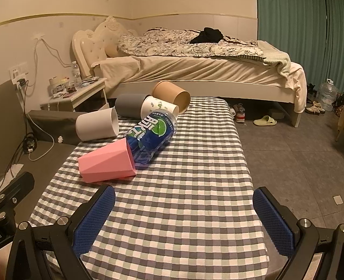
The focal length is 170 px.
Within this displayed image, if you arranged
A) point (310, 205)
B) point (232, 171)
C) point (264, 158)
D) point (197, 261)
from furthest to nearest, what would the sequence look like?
point (264, 158) > point (310, 205) > point (232, 171) > point (197, 261)

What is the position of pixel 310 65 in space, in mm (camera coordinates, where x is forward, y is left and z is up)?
(2014, -2521, 1389)

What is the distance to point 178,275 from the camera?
14.5 centimetres

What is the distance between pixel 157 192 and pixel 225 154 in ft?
0.503

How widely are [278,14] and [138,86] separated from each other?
265.7cm

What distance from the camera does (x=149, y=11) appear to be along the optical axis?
6.930 feet

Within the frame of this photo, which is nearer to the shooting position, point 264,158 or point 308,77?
point 264,158

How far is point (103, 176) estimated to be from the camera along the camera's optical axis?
26.0cm

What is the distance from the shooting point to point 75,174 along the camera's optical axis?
0.971ft

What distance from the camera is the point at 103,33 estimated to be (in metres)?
1.464

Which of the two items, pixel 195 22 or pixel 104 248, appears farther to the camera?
pixel 195 22

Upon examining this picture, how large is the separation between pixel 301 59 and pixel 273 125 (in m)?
2.021

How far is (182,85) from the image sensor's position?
1.268 meters

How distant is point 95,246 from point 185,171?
197 mm

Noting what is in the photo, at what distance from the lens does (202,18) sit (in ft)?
6.840

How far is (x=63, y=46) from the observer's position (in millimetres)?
1057

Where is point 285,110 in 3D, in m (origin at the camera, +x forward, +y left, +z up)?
(1.441, -1.207, 0.317)
